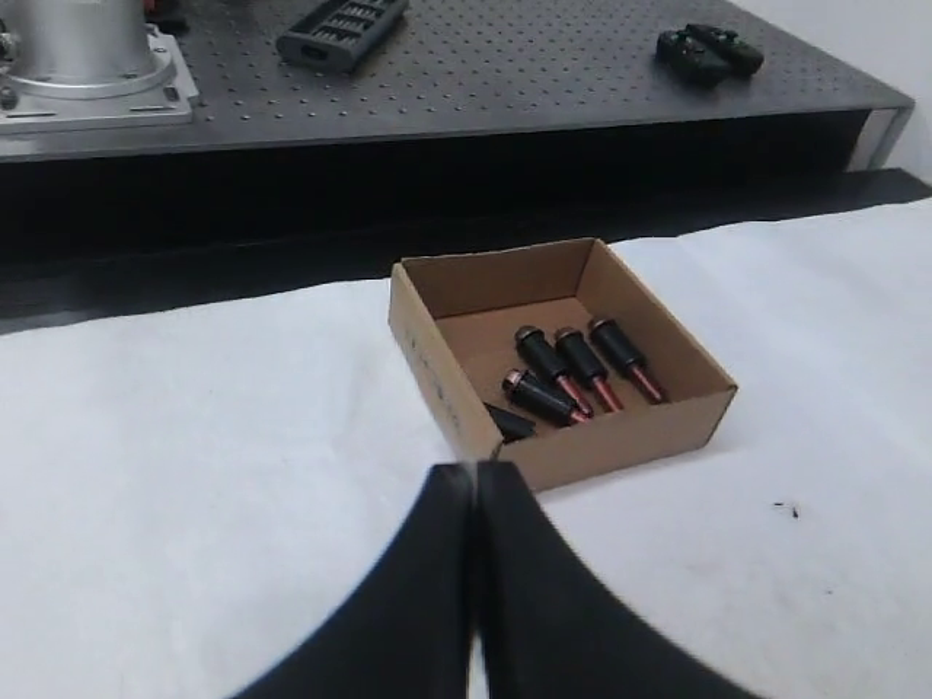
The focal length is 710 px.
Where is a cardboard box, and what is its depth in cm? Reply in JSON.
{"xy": [457, 312], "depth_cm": 50.3}
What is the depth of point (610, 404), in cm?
44.2
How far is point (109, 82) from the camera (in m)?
0.53
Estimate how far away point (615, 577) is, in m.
0.36
